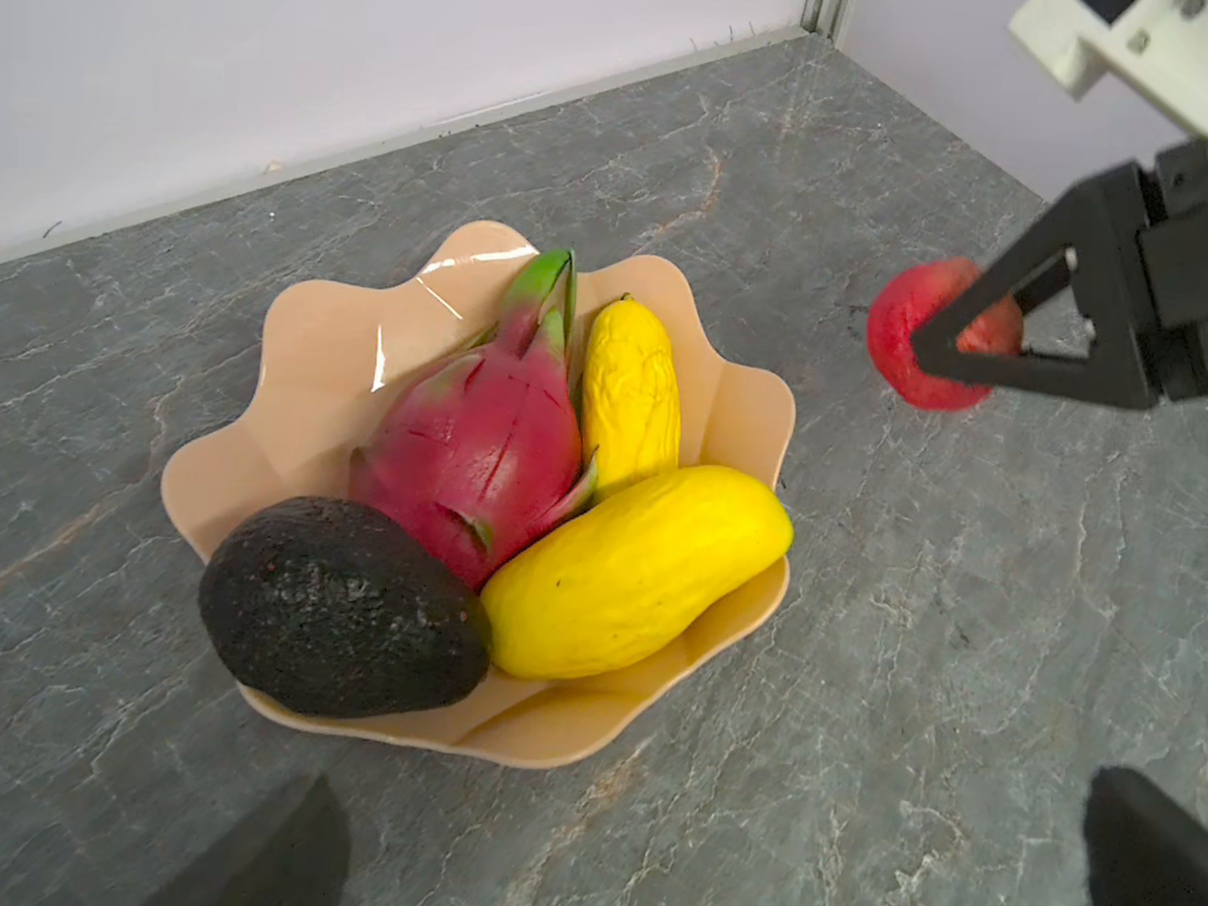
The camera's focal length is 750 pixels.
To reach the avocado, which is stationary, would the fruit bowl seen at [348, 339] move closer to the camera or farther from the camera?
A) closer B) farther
A
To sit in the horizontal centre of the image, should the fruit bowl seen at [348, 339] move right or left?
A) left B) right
B
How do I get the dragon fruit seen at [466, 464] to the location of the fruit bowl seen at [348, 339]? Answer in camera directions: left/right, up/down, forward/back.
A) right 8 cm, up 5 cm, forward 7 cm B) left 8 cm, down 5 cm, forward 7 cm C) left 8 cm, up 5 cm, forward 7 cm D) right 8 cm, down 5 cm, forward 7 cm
C
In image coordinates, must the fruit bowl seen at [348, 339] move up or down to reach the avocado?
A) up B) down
B
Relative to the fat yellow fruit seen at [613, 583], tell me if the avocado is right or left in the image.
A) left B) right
A
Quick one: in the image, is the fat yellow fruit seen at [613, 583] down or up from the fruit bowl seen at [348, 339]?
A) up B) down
B
